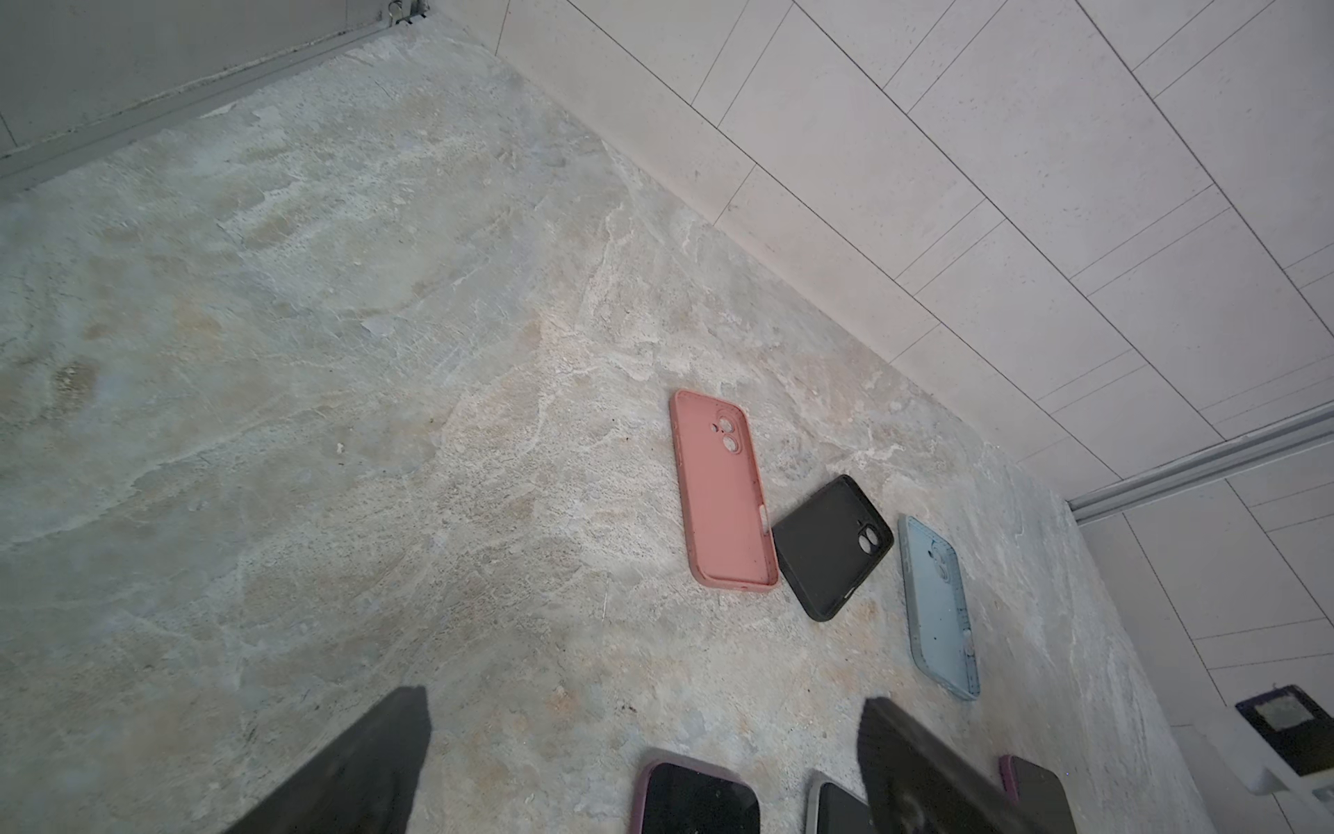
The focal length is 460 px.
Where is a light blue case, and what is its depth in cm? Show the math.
Position in the image: (933, 583)
Edges: (923, 524), (949, 690)
Span in pixels = √((949 − 923)² + (690 − 524)²) = 168 px
Actual span ≈ 15.4 cm
Depth = focal length × actual span ÷ span in pixels = 460 × 15.4 ÷ 168 = 42.2 cm
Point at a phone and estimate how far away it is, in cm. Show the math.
Position in the image: (729, 540)
Edges: (700, 394), (738, 588)
Span in pixels = √((738 − 700)² + (588 − 394)²) = 198 px
Actual span ≈ 15.1 cm
Depth = focal length × actual span ÷ span in pixels = 460 × 15.1 ÷ 198 = 35.1 cm
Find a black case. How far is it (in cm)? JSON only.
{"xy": [827, 566], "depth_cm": 37.9}
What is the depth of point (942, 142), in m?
0.500
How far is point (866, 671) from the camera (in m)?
0.351
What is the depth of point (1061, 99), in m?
0.458
